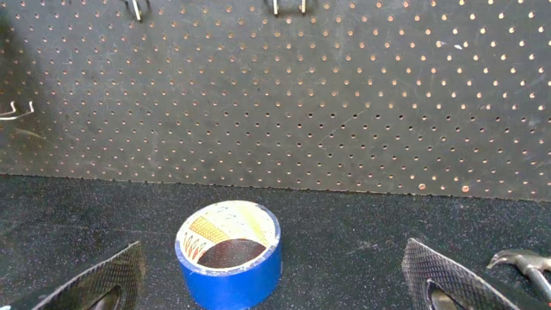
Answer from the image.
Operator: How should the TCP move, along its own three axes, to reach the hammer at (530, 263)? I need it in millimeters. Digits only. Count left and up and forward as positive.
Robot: -229, -129, 108
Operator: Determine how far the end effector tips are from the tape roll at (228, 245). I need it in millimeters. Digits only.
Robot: 214
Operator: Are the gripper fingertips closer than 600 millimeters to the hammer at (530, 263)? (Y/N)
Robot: Y.
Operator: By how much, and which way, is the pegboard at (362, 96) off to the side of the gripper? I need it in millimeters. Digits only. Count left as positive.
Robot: -95
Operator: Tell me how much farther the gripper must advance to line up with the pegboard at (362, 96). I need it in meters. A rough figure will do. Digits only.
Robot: 0.24
